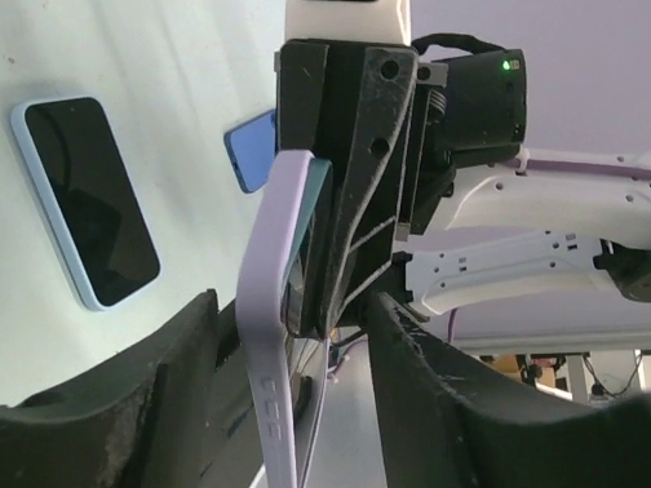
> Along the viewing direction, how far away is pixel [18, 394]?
Approx. 291 millimetres.
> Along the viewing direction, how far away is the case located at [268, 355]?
Approx. 138 millimetres.
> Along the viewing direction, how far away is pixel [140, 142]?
Approx. 417 millimetres.
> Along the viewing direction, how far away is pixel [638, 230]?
Approx. 381 millimetres.
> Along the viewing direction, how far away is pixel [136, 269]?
Approx. 377 millimetres.
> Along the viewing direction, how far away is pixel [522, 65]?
Approx. 291 millimetres.
